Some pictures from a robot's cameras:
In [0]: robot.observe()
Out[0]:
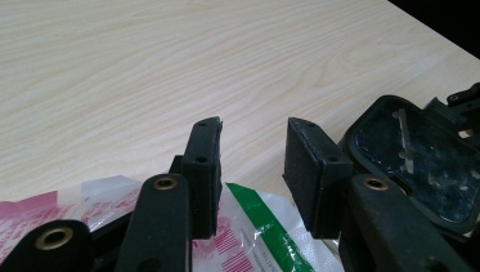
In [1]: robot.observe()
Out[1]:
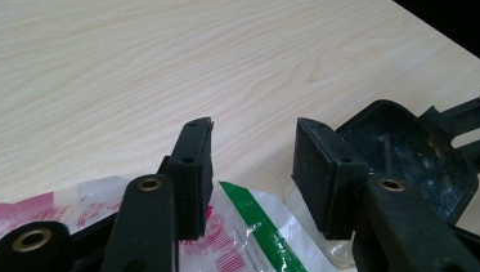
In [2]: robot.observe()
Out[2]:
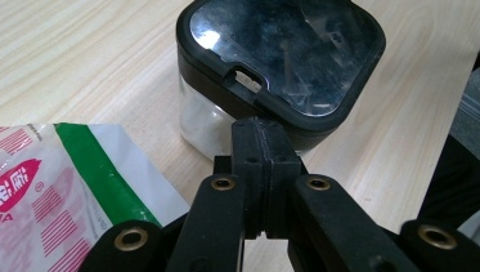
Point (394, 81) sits 23.6 cm from the camera.
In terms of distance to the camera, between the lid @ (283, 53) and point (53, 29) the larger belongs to point (53, 29).
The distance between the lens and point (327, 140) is 20.0 cm.
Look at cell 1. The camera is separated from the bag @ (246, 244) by 13.6 cm.
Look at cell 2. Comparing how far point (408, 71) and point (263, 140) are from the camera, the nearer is point (263, 140).
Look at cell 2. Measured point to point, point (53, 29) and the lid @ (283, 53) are 17.9 cm apart.
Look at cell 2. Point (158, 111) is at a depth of 18.5 cm.
